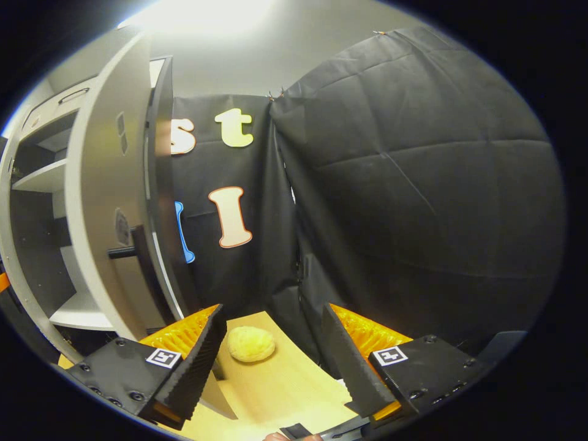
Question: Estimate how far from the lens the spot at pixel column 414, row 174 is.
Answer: 46.6 cm

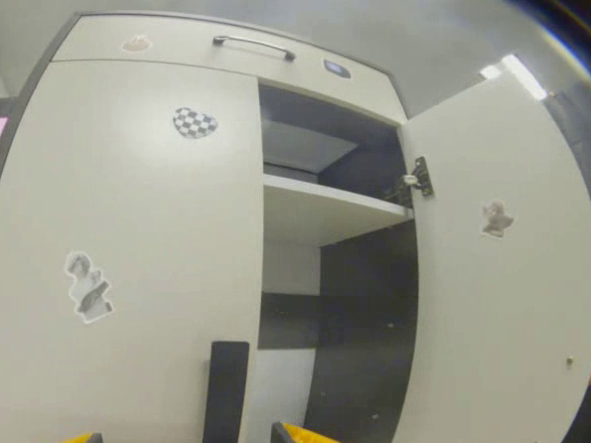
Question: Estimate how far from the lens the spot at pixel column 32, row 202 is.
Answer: 21.4 cm

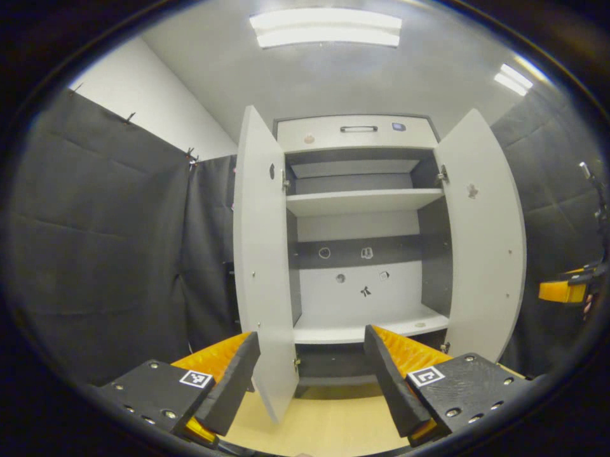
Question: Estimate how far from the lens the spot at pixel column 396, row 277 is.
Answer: 50.5 cm

